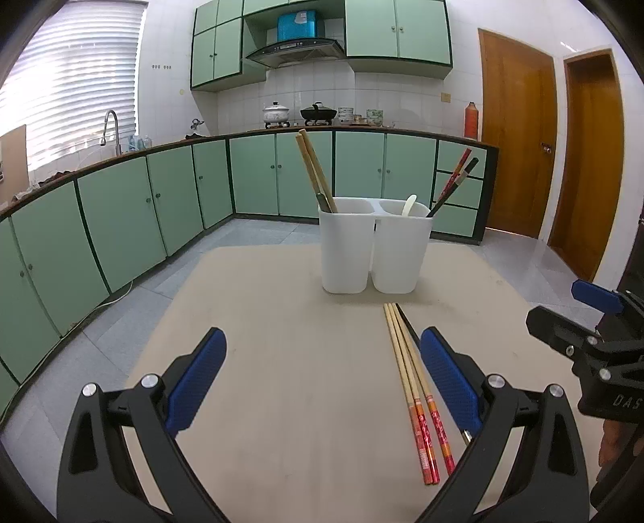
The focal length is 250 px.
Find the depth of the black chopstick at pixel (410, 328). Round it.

Looks like 28 centimeters.

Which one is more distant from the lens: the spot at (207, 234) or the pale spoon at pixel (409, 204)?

The spot at (207, 234) is further.

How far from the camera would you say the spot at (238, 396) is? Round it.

It's about 20 centimeters away.

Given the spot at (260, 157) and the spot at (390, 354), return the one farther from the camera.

Farther: the spot at (260, 157)

